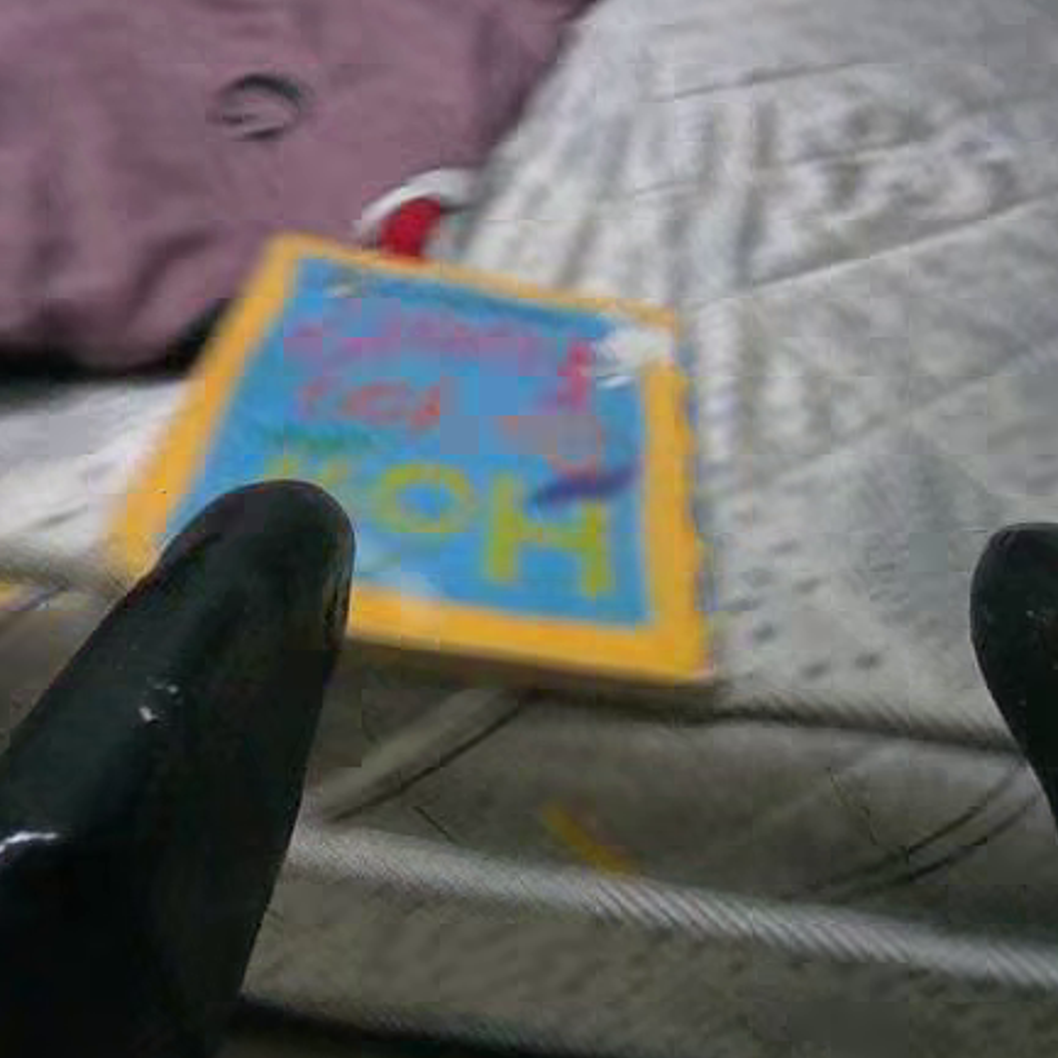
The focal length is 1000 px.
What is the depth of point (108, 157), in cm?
35.6
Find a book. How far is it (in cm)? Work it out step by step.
Pixel: (494, 421)
Opposite edges: (182, 411), (692, 516)
Span in pixels = sqrt((692 - 182)**2 + (516 - 411)**2) = 521 px
Actual span ~ 16.0 cm
Distance from the camera = focal length * actual span / span in pixels = 1000 * 16.0 / 521 = 30.7 cm
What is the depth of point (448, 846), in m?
0.292
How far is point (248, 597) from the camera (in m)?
0.076
